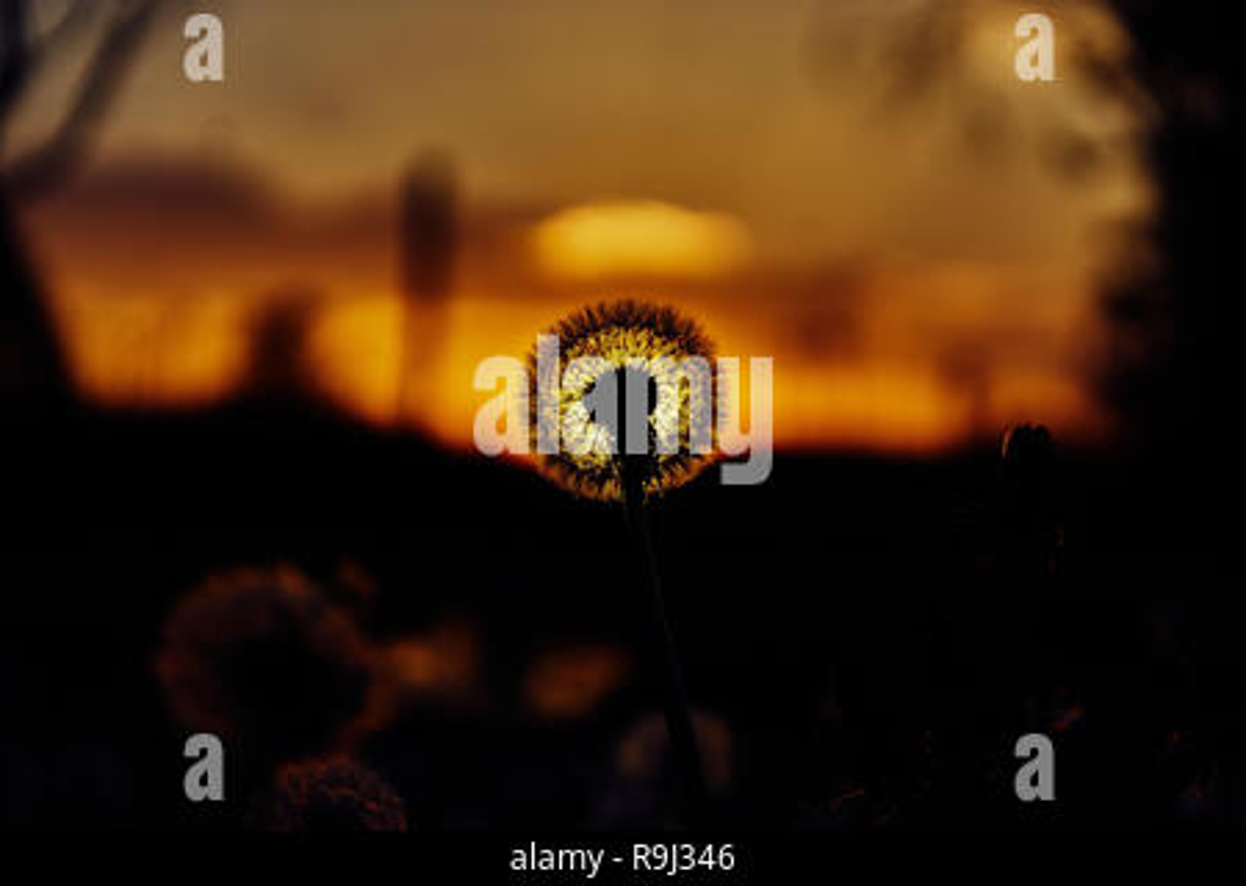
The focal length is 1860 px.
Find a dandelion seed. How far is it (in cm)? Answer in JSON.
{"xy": [613, 372], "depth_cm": 41.5}
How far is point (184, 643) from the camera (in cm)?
53.4
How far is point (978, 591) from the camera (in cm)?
34.4
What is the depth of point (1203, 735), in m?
0.359
